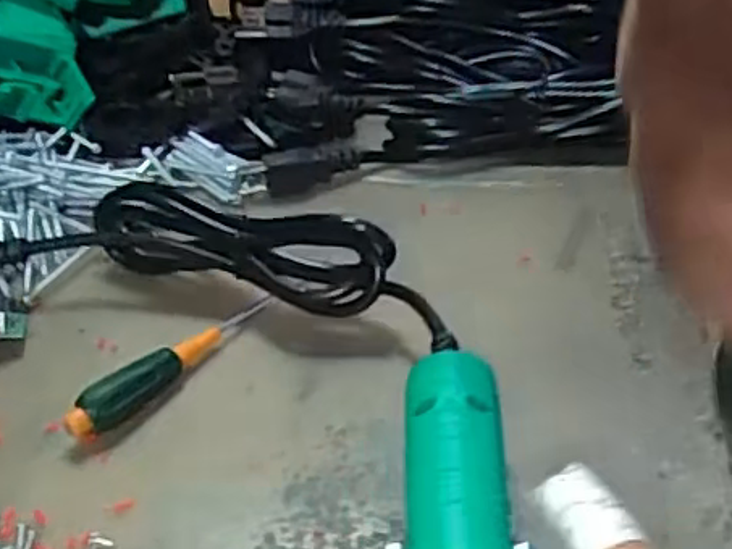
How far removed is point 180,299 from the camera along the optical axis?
44.2 cm

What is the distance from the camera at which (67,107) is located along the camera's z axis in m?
0.574

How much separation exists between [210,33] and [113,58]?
0.066 metres

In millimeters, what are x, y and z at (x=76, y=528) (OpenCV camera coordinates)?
(-103, 91, 324)

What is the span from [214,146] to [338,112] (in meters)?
0.075

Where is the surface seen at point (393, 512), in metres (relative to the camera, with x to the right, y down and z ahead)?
(0.010, 0.083, 0.319)

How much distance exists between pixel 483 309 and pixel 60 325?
0.194 metres

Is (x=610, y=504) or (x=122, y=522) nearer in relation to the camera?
(x=610, y=504)

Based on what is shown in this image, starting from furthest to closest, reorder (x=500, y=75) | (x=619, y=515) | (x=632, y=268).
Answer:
(x=500, y=75)
(x=632, y=268)
(x=619, y=515)

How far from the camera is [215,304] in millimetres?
438

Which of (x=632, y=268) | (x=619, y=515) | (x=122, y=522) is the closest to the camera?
(x=619, y=515)

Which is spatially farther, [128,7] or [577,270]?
[128,7]

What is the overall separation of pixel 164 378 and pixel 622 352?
0.618 feet

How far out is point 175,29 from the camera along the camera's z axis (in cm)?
62.3

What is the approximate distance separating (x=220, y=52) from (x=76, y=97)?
0.096 m

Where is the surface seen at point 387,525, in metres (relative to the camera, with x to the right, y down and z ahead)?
(0.007, 0.086, 0.314)

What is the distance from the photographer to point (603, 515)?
0.760 ft

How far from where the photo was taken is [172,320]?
42.8cm

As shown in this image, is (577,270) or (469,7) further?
(469,7)

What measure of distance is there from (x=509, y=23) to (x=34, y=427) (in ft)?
1.236

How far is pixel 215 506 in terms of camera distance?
327 mm

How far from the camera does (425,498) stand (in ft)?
0.886

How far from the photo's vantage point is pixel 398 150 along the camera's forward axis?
1.714ft
